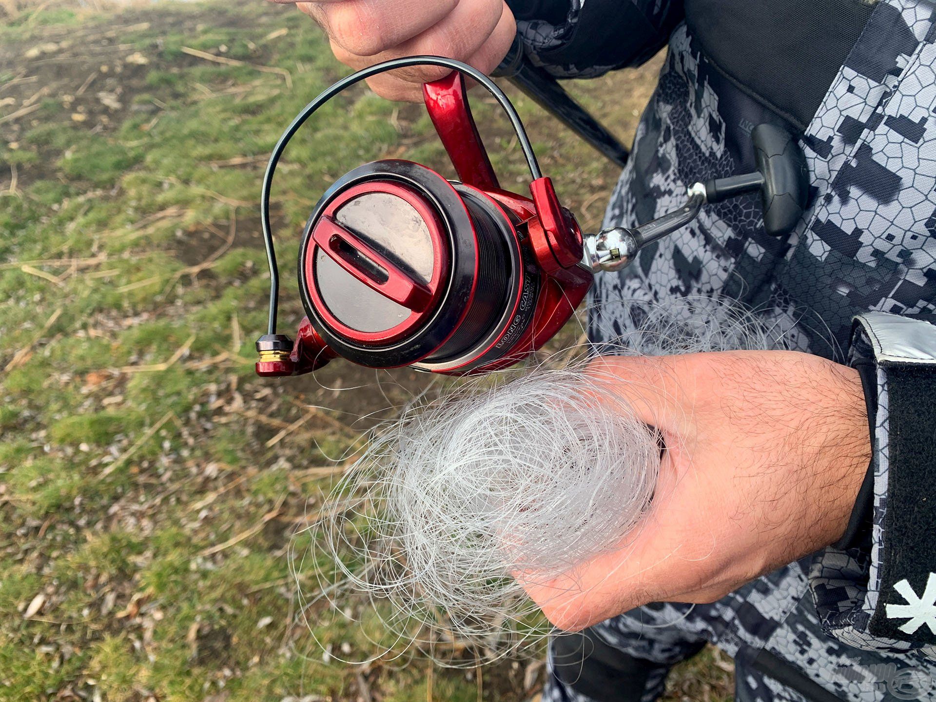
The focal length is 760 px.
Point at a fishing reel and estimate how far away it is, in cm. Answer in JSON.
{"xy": [466, 247], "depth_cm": 22.9}
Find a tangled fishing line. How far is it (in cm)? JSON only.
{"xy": [499, 492], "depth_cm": 27.4}
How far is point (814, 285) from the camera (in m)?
0.264
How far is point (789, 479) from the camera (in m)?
0.232
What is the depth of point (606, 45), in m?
0.323
